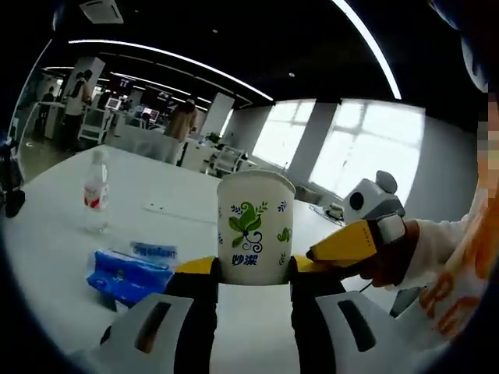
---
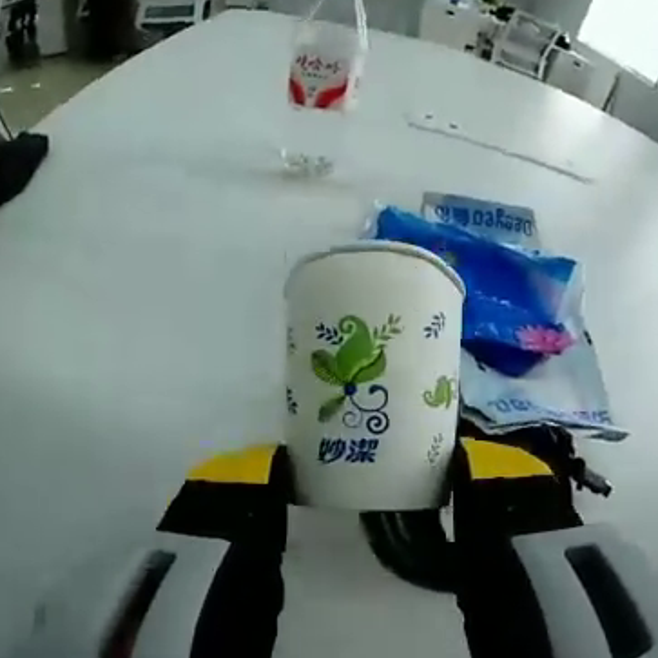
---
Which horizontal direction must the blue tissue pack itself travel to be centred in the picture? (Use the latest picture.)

left

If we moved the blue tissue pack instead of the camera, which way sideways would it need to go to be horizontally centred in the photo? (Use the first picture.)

right

